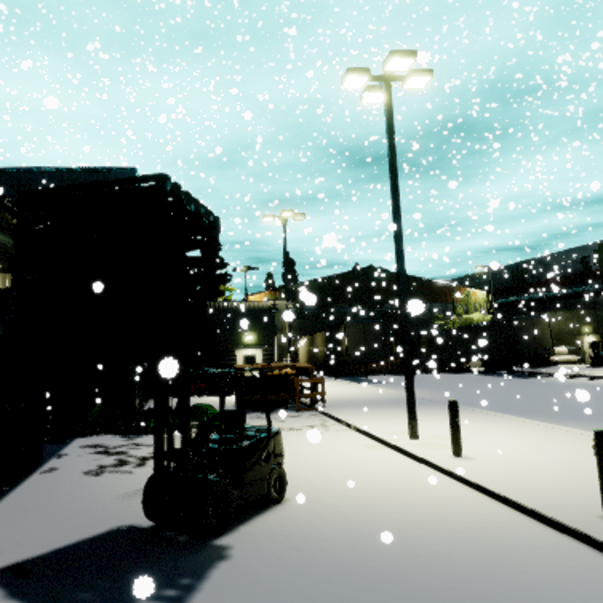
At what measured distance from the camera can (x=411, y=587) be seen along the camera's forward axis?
5.87m

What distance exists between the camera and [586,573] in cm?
644

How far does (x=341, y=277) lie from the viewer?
171 feet

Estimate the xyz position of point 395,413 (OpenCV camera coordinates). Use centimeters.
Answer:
(309, 384, 1875)

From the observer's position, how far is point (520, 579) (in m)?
6.19

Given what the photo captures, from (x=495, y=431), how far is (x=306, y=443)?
5.17 meters

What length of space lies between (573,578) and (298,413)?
14.2 m

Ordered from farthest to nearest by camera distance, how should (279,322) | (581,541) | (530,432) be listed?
(279,322) → (530,432) → (581,541)

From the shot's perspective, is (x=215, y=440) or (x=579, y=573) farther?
(x=215, y=440)

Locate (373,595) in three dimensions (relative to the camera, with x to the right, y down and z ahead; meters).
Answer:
(0.68, 3.03, 5.65)

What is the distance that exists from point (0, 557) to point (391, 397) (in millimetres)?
19481

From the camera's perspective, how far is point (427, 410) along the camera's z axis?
1955 cm

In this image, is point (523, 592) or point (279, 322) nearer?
point (523, 592)

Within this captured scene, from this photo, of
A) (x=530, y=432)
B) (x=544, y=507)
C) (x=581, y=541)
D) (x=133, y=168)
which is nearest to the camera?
(x=581, y=541)

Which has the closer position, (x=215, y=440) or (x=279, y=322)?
(x=215, y=440)

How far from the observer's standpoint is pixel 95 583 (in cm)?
565

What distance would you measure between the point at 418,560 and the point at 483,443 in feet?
23.8

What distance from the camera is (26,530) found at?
7.19 m

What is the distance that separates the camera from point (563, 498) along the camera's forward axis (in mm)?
8824

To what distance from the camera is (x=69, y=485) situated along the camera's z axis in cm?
960

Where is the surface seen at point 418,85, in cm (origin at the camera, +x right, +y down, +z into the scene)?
(320, -618, 1500)

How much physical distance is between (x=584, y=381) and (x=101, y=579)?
35013 millimetres

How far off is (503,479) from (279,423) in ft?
29.2
